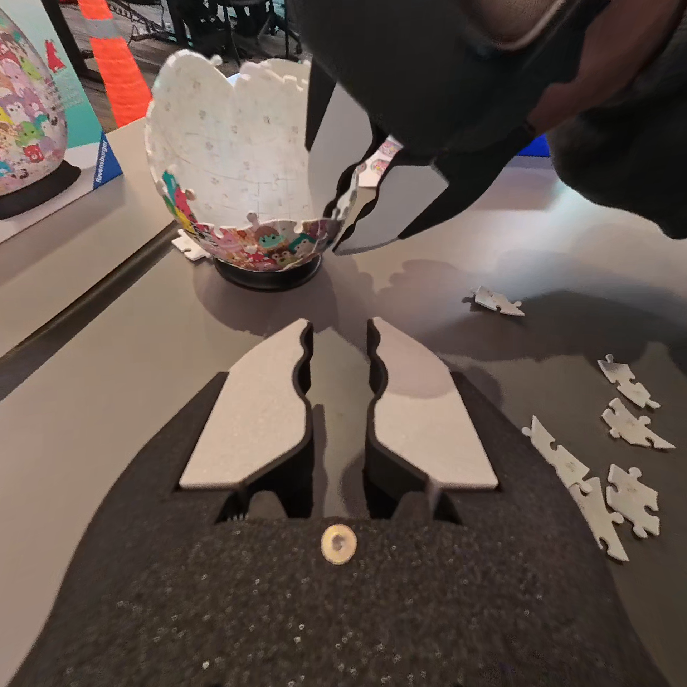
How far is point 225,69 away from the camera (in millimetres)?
2325

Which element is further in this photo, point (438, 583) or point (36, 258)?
point (36, 258)

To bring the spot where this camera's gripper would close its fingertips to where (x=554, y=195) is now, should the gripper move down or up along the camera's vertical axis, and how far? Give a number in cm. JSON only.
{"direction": "up", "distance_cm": 18.4}

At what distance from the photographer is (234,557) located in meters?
0.047

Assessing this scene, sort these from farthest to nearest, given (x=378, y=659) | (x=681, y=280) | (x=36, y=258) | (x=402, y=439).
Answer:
(x=681, y=280) > (x=36, y=258) > (x=402, y=439) > (x=378, y=659)

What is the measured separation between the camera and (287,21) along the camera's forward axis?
98.85 inches

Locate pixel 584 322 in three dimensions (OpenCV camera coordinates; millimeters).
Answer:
(210, -19, 252)

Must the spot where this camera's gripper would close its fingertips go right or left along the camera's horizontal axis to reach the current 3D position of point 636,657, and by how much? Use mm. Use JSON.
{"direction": "right", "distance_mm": 43}

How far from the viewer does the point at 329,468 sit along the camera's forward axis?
16.2 cm

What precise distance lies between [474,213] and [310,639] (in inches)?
14.96

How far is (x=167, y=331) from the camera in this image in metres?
0.198

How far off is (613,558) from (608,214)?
401 millimetres

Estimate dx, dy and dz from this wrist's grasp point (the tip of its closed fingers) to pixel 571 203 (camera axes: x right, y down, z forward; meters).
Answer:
(0.294, -0.170, 0.226)

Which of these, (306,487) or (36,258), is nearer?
(306,487)

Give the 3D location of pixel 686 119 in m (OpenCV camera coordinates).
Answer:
(0.162, -0.106, 0.136)

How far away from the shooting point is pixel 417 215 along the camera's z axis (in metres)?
0.150

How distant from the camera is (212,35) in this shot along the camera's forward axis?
89.05 inches

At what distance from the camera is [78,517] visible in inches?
5.37

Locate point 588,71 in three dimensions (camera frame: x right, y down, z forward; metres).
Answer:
(0.098, -0.109, 0.116)

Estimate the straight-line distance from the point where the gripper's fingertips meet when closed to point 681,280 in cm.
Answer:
39.8

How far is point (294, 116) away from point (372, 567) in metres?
0.259

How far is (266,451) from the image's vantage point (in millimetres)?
68

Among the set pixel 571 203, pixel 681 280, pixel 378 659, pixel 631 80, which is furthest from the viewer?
pixel 571 203

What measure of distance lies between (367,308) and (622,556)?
0.205 metres

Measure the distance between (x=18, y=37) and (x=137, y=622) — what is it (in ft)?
1.130

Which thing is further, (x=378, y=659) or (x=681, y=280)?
(x=681, y=280)

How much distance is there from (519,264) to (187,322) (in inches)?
11.96
